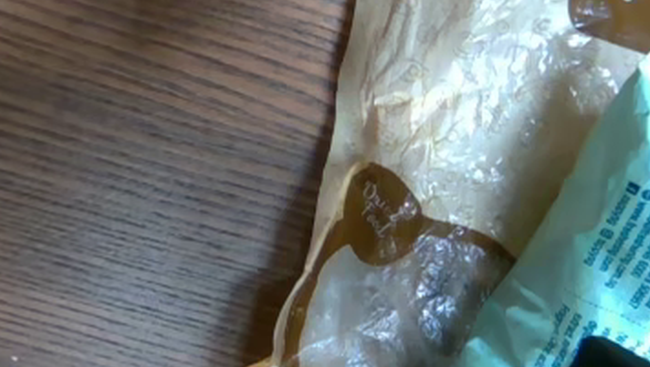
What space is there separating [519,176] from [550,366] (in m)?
0.037

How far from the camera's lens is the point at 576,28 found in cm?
11.8

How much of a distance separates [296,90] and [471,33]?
0.046 meters

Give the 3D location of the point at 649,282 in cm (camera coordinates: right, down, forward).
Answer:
(5.2, 1.6, 10.2)

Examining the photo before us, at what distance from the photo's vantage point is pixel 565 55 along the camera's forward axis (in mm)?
118

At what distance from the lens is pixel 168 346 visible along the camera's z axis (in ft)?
0.574

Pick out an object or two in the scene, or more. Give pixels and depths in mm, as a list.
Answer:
- bag (459, 103): 123 mm

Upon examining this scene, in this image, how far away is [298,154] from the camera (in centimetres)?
15.4

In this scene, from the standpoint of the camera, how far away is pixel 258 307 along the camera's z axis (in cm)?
17.1

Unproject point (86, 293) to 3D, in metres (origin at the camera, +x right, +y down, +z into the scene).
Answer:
(-0.069, 0.032, 0.166)

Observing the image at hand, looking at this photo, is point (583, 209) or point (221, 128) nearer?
point (583, 209)

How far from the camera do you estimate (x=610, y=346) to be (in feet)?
0.308

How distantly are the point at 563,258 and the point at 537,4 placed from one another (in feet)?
0.157

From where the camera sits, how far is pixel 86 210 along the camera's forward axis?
0.157 metres

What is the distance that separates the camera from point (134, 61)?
0.142m

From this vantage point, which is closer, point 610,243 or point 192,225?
point 610,243

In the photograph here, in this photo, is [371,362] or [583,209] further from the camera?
[371,362]

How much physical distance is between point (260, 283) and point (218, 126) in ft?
0.156
